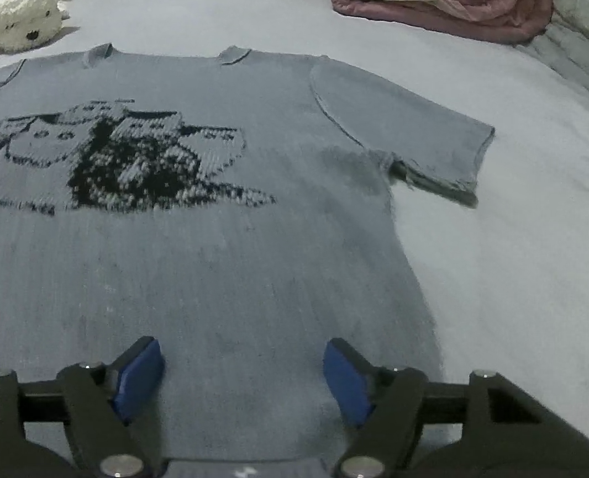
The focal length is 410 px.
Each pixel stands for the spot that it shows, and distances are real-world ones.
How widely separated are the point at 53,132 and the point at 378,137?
0.803ft

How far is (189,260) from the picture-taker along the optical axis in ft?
0.589

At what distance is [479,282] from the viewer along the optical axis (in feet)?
0.641

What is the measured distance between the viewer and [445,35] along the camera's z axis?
700mm

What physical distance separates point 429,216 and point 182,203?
5.57 inches

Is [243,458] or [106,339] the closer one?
[243,458]

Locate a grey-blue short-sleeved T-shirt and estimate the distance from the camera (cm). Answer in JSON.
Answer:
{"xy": [157, 269], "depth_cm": 17.4}

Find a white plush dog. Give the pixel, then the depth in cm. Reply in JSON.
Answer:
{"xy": [18, 17], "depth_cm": 45.9}

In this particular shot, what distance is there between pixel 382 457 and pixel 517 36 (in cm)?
95.5

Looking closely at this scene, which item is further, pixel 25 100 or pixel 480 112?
pixel 480 112

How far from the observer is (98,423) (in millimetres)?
66

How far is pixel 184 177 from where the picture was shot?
0.231 m

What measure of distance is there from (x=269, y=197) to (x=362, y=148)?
9.0 cm

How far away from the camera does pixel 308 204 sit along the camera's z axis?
0.217 metres

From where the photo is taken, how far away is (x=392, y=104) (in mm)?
341

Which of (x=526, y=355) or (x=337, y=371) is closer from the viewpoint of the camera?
(x=337, y=371)

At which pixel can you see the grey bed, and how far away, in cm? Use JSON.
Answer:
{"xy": [543, 242], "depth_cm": 22.7}

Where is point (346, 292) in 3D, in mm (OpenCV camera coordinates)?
(22, 23, 171)

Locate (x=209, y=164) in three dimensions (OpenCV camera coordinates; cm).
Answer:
(-5.2, -4.6, 24.4)

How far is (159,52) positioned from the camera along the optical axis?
0.445 meters
